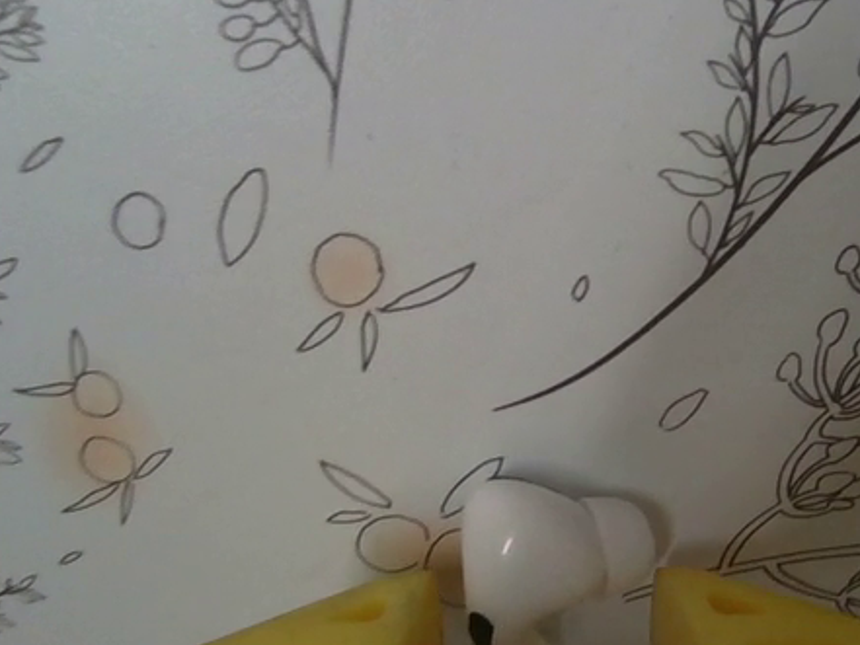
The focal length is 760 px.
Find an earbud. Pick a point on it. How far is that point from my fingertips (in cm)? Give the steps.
Where the fingertips would meet: pixel (547, 605), depth ≈ 9.3 cm
Earbud: pixel (547, 550), depth ≈ 8.5 cm
Forward = object depth - fingertip depth = 8.5 - 9.3 = -0.8 cm
Right of the fingertips ≈ 0.0 cm
Down from the fingertips ≈ -0.9 cm
Straight-line distance = sqrt(forward^2 + right^2 + down^2) = sqrt((-0.8)^2 + 0.0^2 + (-0.9)^2) = 1.2 cm
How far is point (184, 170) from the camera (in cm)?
7.9
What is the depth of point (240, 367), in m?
0.088
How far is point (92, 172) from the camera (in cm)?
7.9
